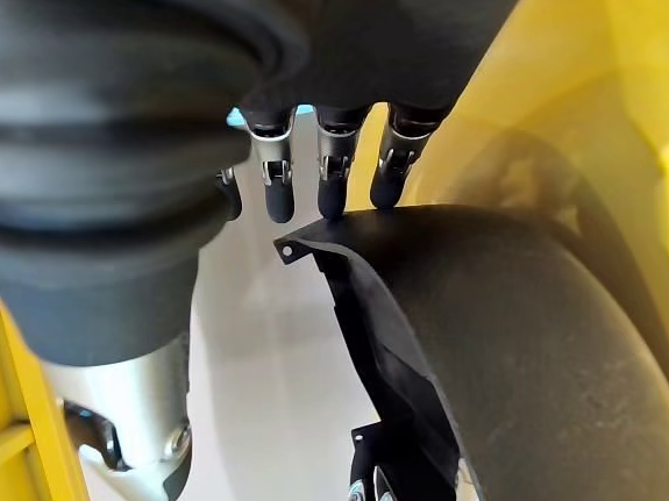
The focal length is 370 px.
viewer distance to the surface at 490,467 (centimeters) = 7.3
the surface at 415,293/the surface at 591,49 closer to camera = surface at 415,293
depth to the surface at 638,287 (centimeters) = 12.7
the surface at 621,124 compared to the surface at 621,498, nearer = surface at 621,498
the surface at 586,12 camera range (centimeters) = 12.6
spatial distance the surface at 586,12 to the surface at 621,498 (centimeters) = 13.9
